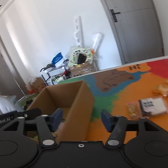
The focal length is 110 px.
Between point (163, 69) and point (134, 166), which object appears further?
point (163, 69)

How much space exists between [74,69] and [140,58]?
119.4 cm

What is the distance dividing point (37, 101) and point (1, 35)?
9.338ft

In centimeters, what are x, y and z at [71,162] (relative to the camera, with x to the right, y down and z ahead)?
(-0.6, 3.7, 4.2)

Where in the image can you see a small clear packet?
(132,108)

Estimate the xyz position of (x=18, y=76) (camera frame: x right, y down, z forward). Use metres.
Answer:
(-1.684, -0.191, 2.489)

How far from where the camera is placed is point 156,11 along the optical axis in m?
1.211

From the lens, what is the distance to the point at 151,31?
4.779 feet

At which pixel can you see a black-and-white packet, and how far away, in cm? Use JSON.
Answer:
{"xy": [151, 105], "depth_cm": 22.9}

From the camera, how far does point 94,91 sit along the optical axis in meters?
0.436

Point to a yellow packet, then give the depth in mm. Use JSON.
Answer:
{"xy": [166, 87], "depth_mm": 259}

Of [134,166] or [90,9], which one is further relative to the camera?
[90,9]

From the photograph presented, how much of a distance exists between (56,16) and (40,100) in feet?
6.197

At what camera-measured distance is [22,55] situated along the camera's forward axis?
232.7 centimetres

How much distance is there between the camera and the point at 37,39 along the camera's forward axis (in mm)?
2022

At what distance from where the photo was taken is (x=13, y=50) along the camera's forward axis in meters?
2.268

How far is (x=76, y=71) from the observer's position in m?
1.849

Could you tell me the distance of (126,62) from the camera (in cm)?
187.7

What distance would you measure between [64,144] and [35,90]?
2701 mm

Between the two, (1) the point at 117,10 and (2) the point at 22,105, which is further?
(2) the point at 22,105
